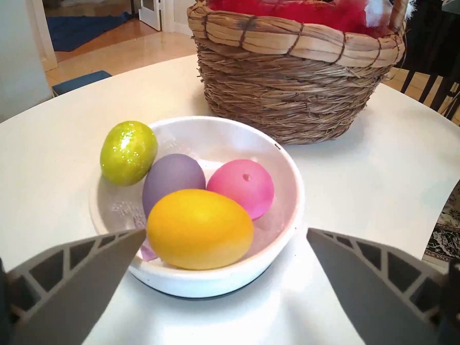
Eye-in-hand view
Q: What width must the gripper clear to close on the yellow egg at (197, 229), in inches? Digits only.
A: 2.1
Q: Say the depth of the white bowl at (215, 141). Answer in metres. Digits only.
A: 0.219
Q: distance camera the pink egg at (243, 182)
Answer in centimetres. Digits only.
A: 14.4
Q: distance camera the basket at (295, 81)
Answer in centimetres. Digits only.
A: 21.7
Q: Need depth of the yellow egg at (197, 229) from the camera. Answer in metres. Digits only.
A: 0.112
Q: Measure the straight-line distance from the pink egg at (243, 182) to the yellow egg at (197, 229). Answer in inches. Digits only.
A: 1.7
